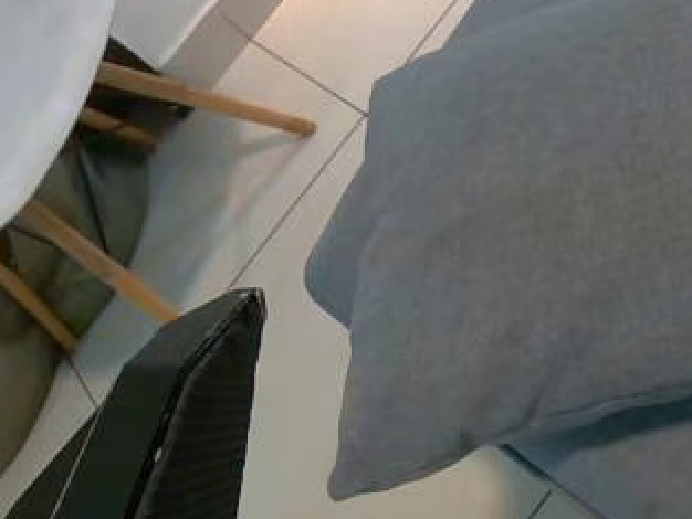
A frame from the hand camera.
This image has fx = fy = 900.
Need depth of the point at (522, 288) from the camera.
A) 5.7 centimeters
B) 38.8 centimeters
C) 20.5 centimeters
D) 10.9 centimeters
B

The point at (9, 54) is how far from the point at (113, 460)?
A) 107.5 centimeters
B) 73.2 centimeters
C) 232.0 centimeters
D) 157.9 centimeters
A

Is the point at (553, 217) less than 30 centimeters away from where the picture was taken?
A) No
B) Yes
A

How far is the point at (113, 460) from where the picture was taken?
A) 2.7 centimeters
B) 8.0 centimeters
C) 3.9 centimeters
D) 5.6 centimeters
B

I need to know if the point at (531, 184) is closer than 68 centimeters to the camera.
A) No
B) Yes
B

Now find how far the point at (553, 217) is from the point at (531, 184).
2.1 centimeters.

